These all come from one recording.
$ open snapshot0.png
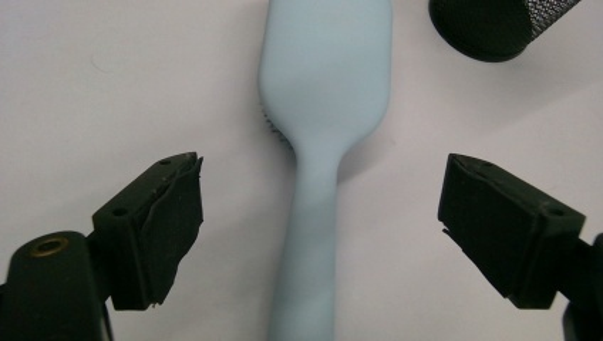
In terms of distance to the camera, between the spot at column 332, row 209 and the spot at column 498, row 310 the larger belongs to the spot at column 498, row 310.
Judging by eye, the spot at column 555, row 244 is 6.7 cm from the camera.
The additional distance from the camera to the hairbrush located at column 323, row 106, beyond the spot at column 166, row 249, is 7.8 cm.
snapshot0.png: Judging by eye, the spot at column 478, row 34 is 21.4 cm from the camera.
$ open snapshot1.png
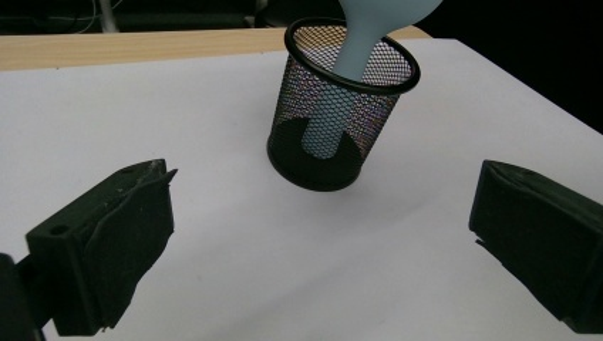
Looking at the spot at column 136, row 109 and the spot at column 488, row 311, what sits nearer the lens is the spot at column 488, row 311.
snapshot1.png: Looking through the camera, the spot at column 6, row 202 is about 18.2 cm away.
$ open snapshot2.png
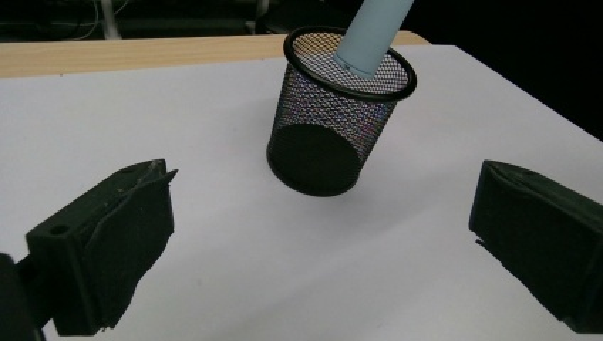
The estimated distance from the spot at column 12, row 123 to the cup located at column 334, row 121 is 23.7 cm.
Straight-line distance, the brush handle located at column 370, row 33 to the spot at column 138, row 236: 17.1 cm.
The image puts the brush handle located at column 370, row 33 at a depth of 18.6 cm.
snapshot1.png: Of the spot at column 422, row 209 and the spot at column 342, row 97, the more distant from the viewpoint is the spot at column 422, row 209.
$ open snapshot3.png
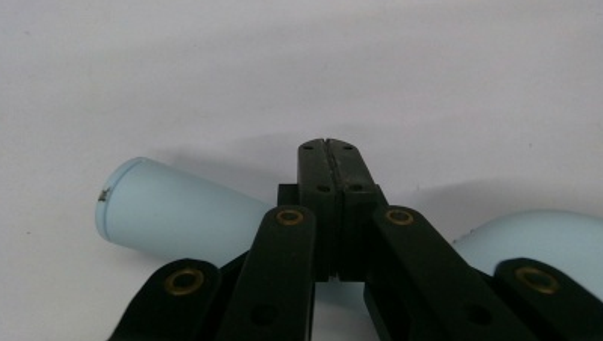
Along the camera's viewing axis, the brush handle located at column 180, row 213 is 10.9 cm out.
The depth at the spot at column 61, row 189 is 13.2 cm.
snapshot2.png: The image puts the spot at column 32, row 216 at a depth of 18.4 cm.
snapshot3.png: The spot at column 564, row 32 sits 14.4 cm from the camera.
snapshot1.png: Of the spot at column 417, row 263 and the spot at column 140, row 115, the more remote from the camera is the spot at column 140, row 115.
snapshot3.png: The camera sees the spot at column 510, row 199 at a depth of 12.9 cm.
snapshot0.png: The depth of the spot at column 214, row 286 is 15.4 cm.
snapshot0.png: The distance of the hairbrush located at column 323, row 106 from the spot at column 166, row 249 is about 10.4 cm.
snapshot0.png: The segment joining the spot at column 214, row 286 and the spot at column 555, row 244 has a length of 13.8 cm.
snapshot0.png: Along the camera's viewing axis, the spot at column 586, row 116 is 22.7 cm out.
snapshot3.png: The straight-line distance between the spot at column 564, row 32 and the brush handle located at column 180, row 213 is 17.8 cm.
